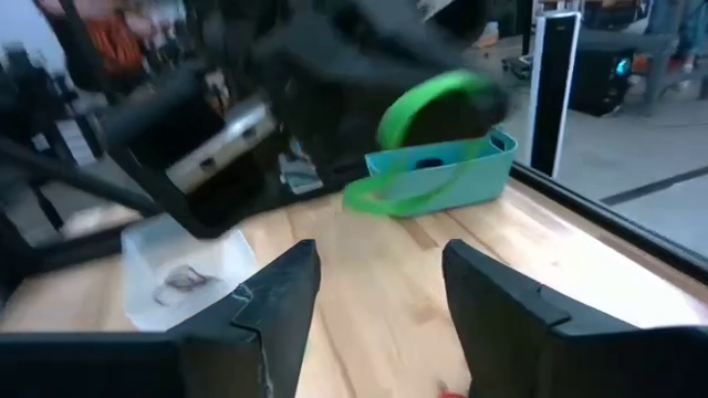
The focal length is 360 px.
1. Tell me how far the end effector's fingertips are from the blue basket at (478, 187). In meters, please. Leave out the unit.
0.419
